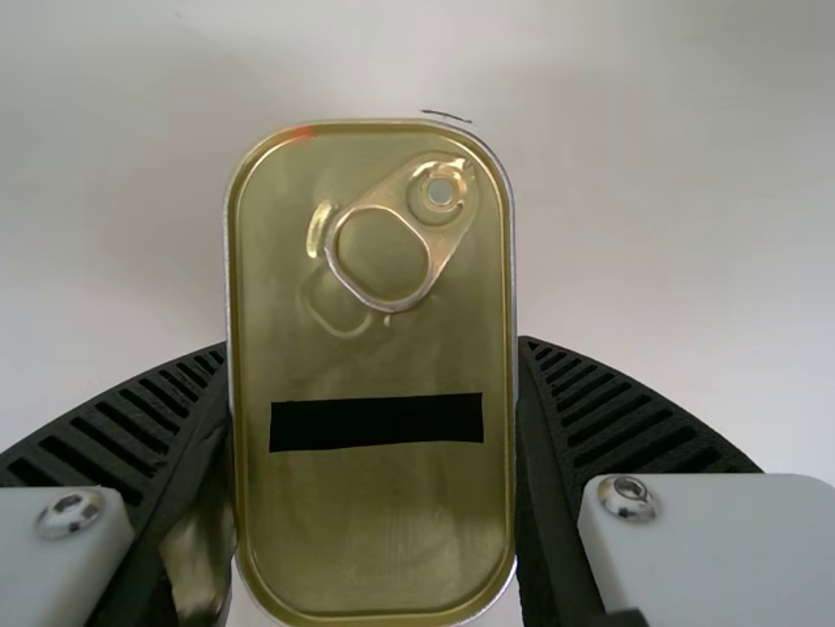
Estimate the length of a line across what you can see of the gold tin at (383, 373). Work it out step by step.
Actual size ≈ 5.5 cm
Edges: (232, 377), (515, 371)
Size in the image = √((515 − 232)² + (377 − 371)²) = 283 px
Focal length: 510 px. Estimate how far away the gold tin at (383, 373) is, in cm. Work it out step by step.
Depth = focal length × actual size ÷ size in the image = 510 × 5.5 ÷ 283 = 9.9 cm
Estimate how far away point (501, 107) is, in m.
0.228
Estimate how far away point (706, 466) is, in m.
0.078
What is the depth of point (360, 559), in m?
0.099
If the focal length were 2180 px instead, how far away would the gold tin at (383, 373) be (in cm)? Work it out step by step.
Depth = focal length × actual size ÷ size in the image = 2180 × 5.5 ÷ 283 = 42.4 cm
